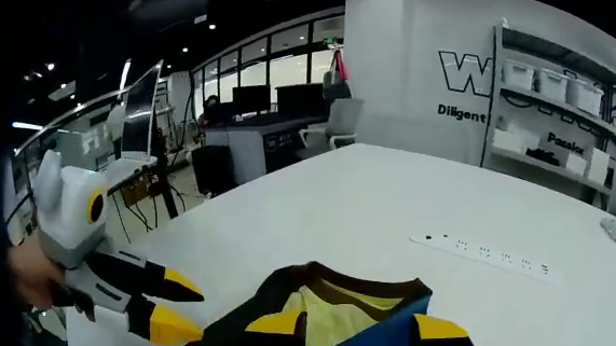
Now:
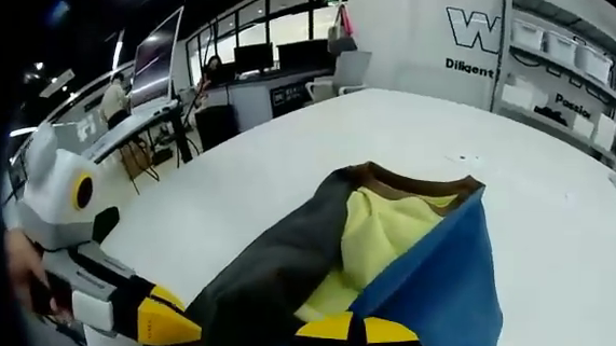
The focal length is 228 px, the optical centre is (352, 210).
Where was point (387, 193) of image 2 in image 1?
[328, 295]
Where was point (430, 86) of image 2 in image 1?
[417, 140]
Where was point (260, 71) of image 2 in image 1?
[257, 114]
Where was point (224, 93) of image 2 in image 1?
[222, 133]
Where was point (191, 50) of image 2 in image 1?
[196, 81]
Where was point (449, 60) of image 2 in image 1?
[441, 106]
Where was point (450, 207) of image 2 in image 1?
[392, 311]
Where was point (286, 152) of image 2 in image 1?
[252, 228]
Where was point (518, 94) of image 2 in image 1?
[509, 138]
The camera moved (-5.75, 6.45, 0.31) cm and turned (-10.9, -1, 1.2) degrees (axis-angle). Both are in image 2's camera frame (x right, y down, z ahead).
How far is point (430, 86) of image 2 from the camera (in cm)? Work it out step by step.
Match in image 1: (417, 140)
Lens distortion: too large to triangulate
Estimated depth ≈ 89.5 cm
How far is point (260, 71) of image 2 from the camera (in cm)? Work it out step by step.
Match in image 1: (257, 114)
Lens distortion: too large to triangulate
Estimated depth ≈ 222.6 cm
